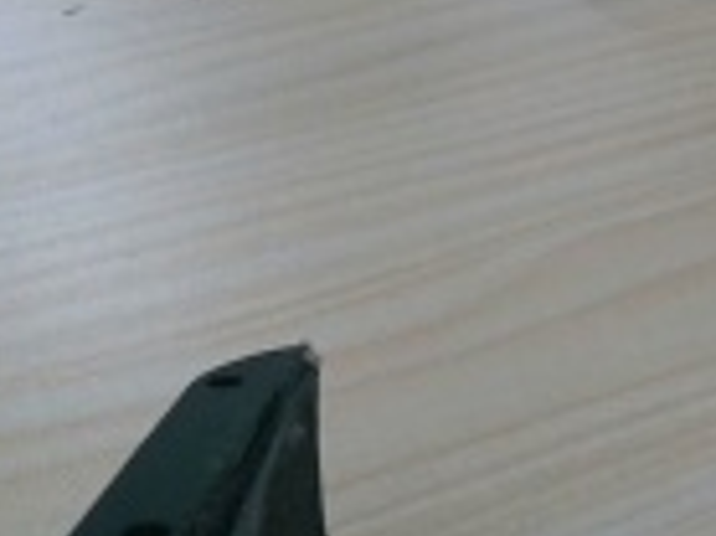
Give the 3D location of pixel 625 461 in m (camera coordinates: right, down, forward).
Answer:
(0.041, 0.030, 0.167)

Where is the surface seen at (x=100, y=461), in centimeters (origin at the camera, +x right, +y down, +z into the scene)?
(-3.7, 2.9, 17.2)

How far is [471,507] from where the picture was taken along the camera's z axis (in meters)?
0.16

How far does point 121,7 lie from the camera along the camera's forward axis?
0.29m

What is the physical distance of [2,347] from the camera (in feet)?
0.63

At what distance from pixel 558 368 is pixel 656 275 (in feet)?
0.10

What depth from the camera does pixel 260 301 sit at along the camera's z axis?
20.0cm

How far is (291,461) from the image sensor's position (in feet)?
0.30

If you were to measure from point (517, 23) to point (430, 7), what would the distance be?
0.02 meters

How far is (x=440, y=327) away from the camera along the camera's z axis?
19.2 cm

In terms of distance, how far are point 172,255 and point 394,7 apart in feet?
0.35

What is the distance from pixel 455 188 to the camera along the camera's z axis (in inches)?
8.84

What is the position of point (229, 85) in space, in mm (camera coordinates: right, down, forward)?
(-27, -40, 257)

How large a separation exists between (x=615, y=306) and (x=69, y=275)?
0.10m

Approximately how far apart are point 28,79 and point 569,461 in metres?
0.15

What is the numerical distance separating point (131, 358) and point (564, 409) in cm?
7.1

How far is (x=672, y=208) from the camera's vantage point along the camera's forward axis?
21.6cm

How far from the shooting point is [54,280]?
20.6cm
